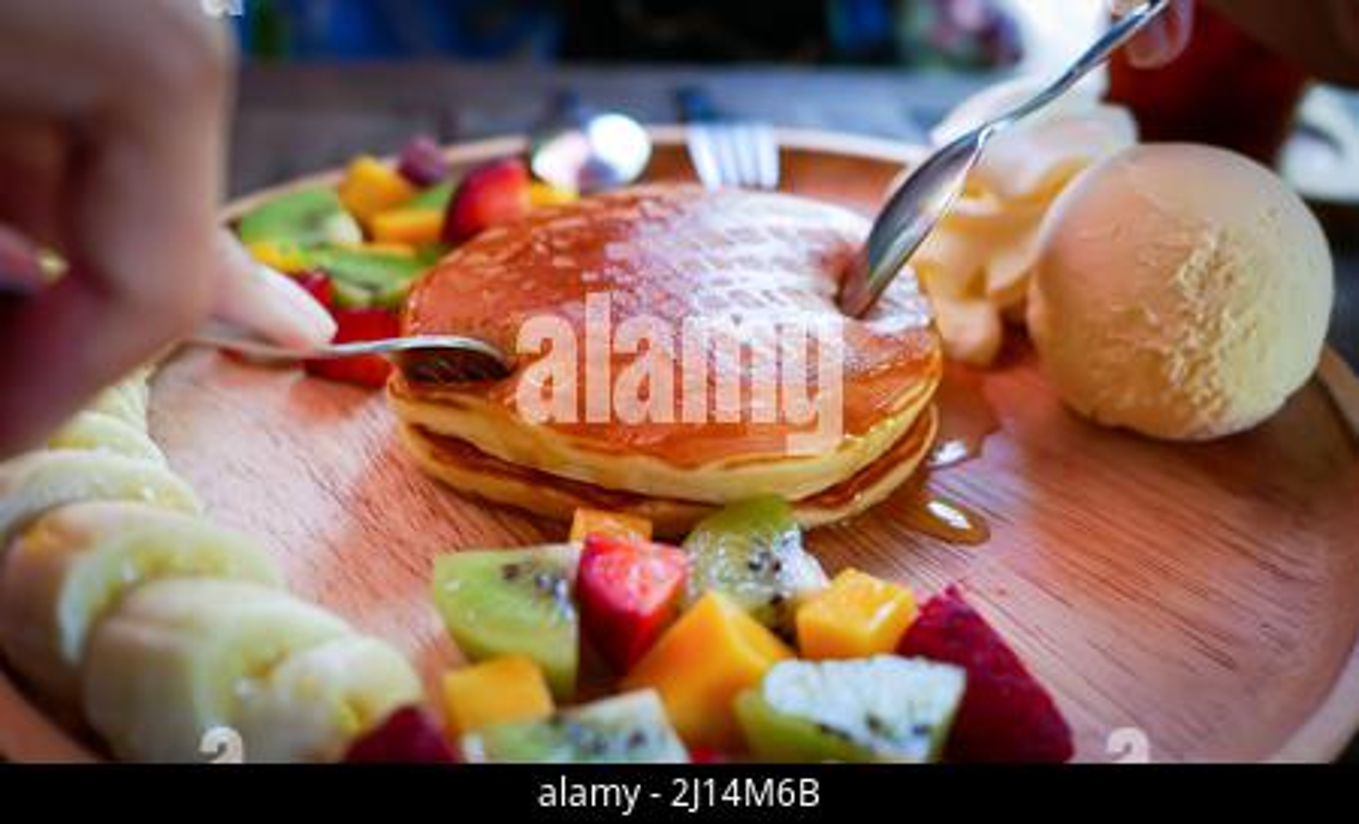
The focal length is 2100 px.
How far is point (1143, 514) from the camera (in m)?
0.43
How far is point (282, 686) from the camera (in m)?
0.34
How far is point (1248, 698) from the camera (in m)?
0.37
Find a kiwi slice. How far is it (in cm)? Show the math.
Position in the image: (584, 734)
Edges: (463, 747), (671, 728)
Size in the image = sqrt((671 - 463)^2 + (747 - 728)^2) = 209 px
Real size: about 3.4 cm
Distance from the camera = focal length * real size / size in the image = 2100 * 3.4 / 209 = 34.2 cm
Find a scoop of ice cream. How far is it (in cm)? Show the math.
Position in the image: (1179, 294)
Edges: (1028, 315), (1330, 270)
Size in the image = sqrt((1330 - 1028)^2 + (315 - 270)^2) = 305 px
Real size: about 6.3 cm
Distance from the camera = focal length * real size / size in the image = 2100 * 6.3 / 305 = 43.4 cm
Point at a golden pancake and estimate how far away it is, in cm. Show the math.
Position in the image: (656, 511)
Edges: (415, 457), (904, 481)
Size in the image = sqrt((904 - 415)^2 + (481 - 457)^2) = 490 px
Real size: about 9.8 cm
Distance from the camera = focal length * real size / size in the image = 2100 * 9.8 / 490 = 42.0 cm
